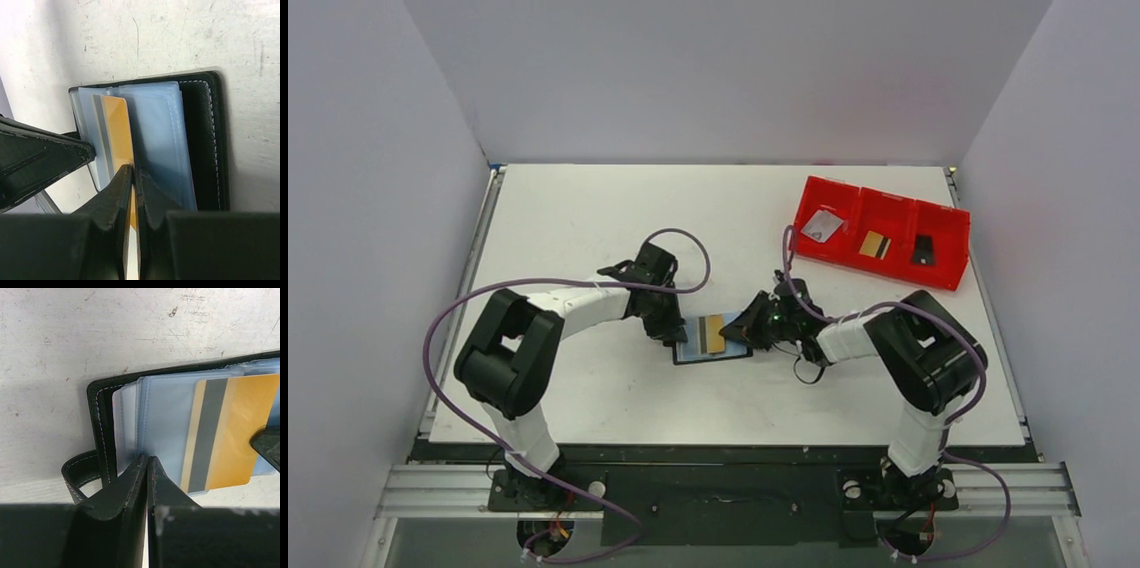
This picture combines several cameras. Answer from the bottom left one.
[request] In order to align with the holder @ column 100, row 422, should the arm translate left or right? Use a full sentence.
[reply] Aligning the TCP with the holder @ column 100, row 422 requires a shift to the left.
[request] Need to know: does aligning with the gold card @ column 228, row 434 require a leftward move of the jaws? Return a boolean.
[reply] false
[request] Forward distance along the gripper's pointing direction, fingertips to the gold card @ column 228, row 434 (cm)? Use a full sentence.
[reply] The axial distance from the jaws to the gold card @ column 228, row 434 is 1.7cm.
